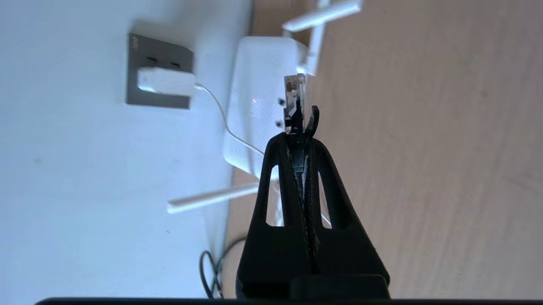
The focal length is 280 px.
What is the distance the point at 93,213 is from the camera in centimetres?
35.6

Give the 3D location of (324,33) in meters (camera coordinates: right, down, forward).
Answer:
(0.066, -0.153, 0.346)

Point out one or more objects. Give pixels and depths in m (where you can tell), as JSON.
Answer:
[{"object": "clear plug", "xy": [294, 97]}, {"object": "router", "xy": [254, 140], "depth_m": 0.400}]

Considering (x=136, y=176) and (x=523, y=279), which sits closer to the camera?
(x=523, y=279)

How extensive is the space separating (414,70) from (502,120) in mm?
90

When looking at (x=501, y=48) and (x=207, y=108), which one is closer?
(x=501, y=48)

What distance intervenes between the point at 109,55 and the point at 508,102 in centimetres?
40.9

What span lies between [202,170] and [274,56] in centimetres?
21.4

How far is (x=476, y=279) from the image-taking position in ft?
0.862

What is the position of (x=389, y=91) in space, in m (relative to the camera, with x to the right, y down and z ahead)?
(0.129, -0.070, 0.301)

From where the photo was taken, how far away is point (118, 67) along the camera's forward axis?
0.329 meters

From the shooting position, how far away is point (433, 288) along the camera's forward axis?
28.9 cm

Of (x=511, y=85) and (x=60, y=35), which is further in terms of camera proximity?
(x=60, y=35)

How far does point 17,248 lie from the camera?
1.020 feet

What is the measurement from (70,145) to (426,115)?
39.5 centimetres

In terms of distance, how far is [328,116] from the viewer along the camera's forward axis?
354 millimetres

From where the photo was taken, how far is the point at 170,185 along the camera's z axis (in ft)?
1.377

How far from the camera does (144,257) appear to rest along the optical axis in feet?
1.389
